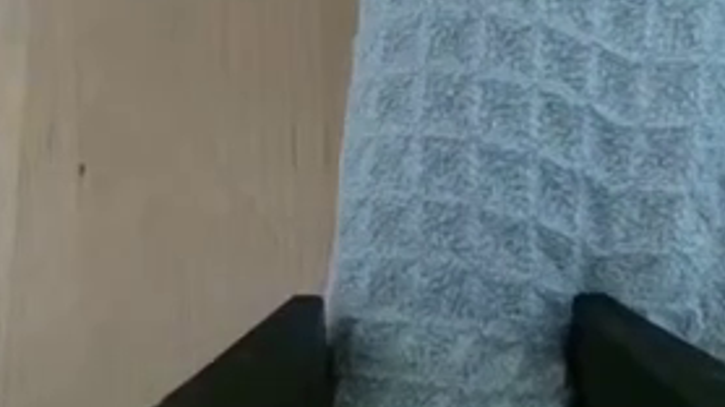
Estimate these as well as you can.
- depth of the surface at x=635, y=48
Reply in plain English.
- It's roughly 11.4 cm from the lens.
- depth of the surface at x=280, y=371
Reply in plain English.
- It's roughly 8.4 cm from the lens.
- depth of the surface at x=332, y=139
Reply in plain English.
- It's roughly 12.0 cm from the lens.
